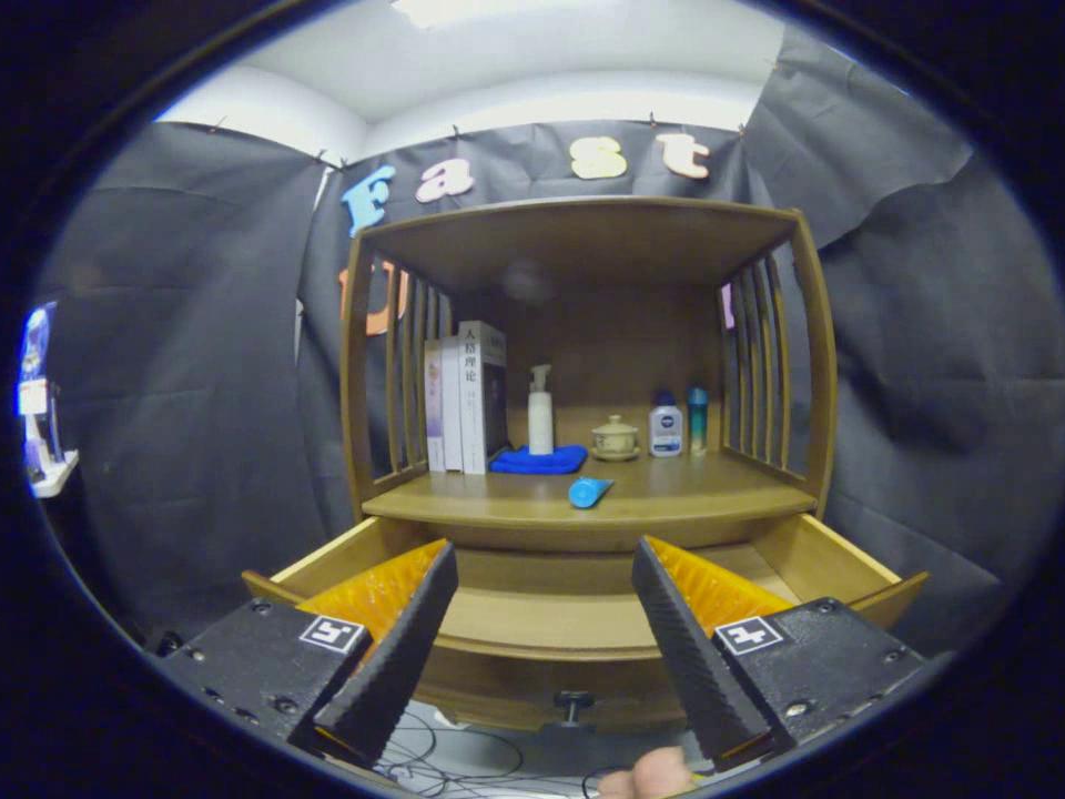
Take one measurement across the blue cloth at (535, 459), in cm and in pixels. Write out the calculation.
True size: about 14.3 cm
Edge pixels: (495, 459), (585, 459)
Apparent size = 585 - 495 = 90 px
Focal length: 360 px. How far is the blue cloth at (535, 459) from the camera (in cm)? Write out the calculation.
Depth = focal length * true size / apparent size = 360 * 14.3 / 90 = 57.2 cm
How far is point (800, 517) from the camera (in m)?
0.310
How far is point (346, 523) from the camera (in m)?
1.013
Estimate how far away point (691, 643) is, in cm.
6.8
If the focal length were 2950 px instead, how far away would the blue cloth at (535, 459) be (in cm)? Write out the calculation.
Depth = focal length * true size / apparent size = 2950 * 14.3 / 90 = 468.7 cm
